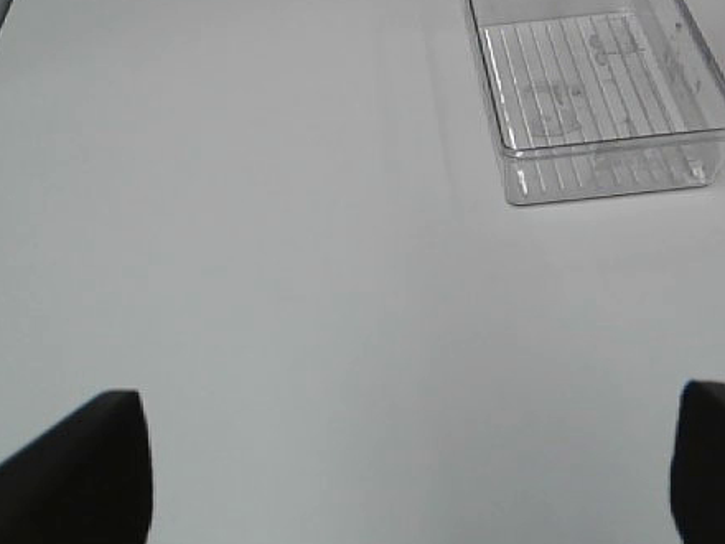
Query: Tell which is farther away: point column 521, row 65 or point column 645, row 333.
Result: point column 521, row 65
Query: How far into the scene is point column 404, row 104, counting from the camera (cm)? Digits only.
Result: 53.2
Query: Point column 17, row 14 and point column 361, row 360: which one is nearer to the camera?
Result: point column 361, row 360
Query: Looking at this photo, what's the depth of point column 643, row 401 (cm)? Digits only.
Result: 38.6
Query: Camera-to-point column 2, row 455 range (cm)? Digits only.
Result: 40.4
